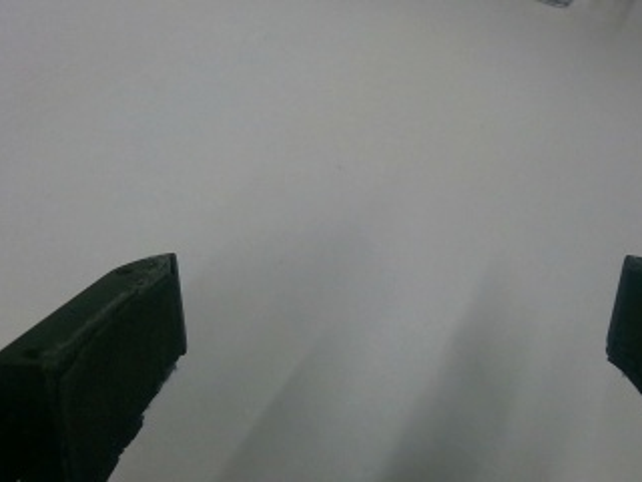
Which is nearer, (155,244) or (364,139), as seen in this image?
(155,244)

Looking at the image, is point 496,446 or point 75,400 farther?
point 496,446

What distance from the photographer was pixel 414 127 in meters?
0.201

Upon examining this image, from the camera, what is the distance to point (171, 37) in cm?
24.1

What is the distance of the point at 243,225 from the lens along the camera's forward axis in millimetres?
171

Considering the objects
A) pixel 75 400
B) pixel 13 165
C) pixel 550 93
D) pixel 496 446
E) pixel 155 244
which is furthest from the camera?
pixel 550 93

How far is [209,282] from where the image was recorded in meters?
0.157

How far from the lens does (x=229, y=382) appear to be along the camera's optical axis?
0.138 meters

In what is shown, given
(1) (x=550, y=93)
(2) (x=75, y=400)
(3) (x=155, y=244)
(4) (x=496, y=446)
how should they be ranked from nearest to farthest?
(2) (x=75, y=400), (4) (x=496, y=446), (3) (x=155, y=244), (1) (x=550, y=93)

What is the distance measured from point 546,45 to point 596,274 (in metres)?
0.153

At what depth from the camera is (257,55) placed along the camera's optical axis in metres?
0.233

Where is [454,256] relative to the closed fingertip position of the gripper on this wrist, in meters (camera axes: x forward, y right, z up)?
(0.050, 0.032, 0.002)

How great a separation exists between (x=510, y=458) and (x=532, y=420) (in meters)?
0.014

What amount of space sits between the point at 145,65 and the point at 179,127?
0.053 m

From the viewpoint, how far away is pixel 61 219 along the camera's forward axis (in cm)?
17.3

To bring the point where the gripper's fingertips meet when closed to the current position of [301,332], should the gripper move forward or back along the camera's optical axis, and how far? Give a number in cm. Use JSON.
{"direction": "forward", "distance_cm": 3.4}

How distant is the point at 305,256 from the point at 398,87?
10.9 centimetres

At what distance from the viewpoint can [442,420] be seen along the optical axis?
5.11 inches

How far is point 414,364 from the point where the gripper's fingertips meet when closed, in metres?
0.044

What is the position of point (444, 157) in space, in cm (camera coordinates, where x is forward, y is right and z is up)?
(19.0, 5.5, 3.7)

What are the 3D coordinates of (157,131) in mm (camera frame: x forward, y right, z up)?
(200, -72, 49)

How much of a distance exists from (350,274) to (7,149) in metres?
0.155

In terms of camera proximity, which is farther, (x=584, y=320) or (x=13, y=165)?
(x=13, y=165)

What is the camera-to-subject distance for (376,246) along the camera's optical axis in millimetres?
165

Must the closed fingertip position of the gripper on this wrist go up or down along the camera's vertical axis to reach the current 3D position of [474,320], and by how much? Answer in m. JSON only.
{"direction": "down", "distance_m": 0.020}

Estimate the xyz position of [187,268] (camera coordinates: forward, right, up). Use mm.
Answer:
(161, -47, -10)

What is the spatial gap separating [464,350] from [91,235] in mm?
141
